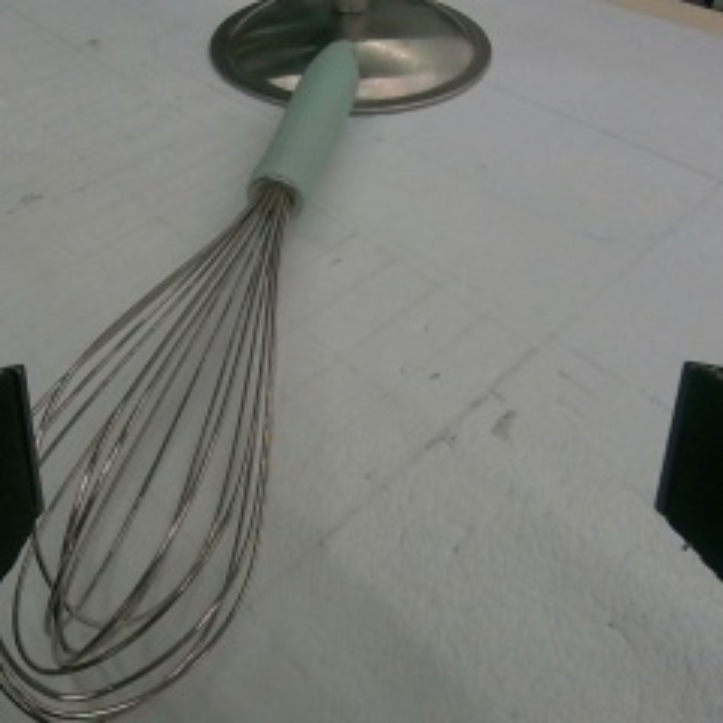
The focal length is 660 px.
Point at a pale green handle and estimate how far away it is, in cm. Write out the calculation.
Position in the image: (317, 109)
Endpoints: (286, 108), (337, 134)
Size in pixels = √((337 − 286)² + (134 − 108)²) = 57 px
Actual size ≈ 2.3 cm
Distance from the camera = focal length × actual size / size in pixels = 660 × 2.3 / 57 = 26.6 cm
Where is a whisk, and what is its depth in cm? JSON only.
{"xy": [155, 414], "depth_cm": 19.3}
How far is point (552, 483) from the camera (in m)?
0.175
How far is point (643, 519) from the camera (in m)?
0.168
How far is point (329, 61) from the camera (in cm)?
28.6
